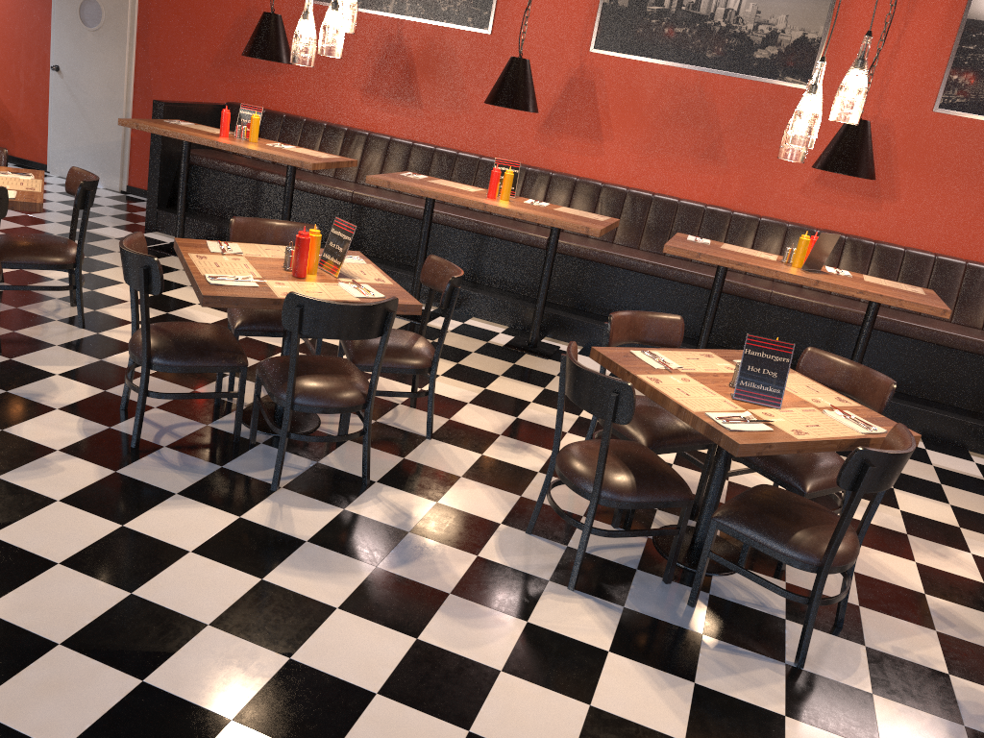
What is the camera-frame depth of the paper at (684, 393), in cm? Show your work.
Edge pixels: (637, 376), (743, 410)
Physical span parallel to the image plane: about 43.7 cm
Span in pixels = sqrt((743 - 637)^2 + (410 - 376)^2) = 111 px
Focal length: about 850 px
Distance = focal length * physical span / span in pixels = 850 * 43.7 / 111 = 334.6 cm
